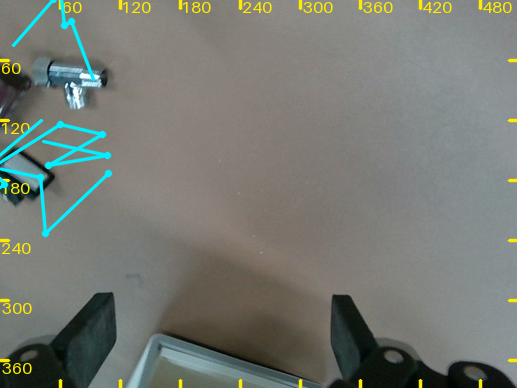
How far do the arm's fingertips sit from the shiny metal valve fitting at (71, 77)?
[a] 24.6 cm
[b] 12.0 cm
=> a
